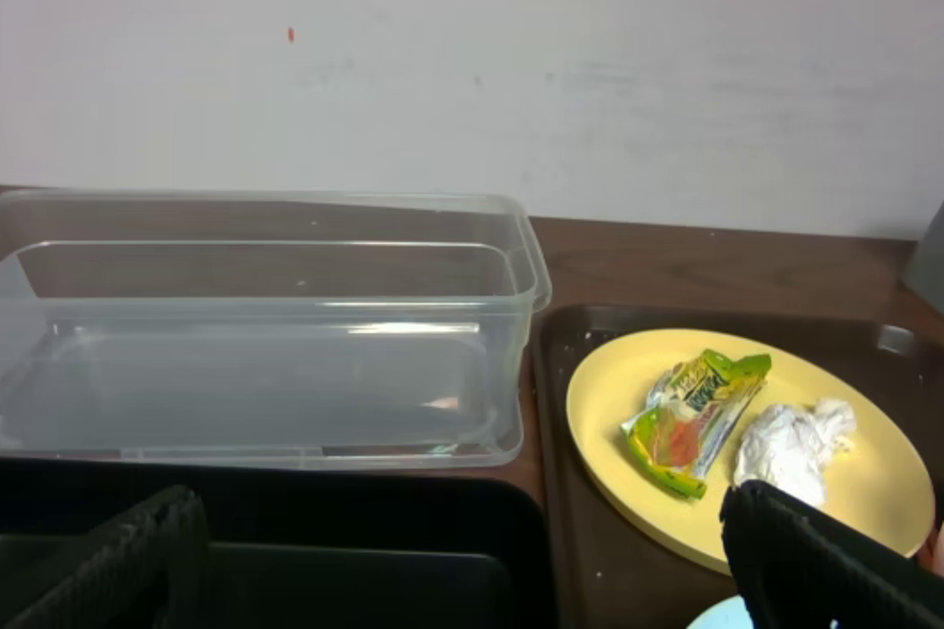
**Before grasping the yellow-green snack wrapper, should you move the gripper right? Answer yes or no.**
Yes.

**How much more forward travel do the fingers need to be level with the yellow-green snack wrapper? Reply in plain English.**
Along the tool axis, the yellow-green snack wrapper sits beyond the tool tip by 0.224 m.

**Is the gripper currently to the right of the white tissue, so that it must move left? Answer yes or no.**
No.

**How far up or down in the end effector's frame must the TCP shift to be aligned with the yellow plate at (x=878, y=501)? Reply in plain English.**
The gripper's vertical error to the yellow plate at (x=878, y=501), expressed in its own frame, is 0.144 m down.

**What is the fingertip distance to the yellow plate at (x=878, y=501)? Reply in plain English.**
The yellow plate lies roughly 0.296 m from the fingertips.

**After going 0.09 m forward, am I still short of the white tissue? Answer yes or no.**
Yes.

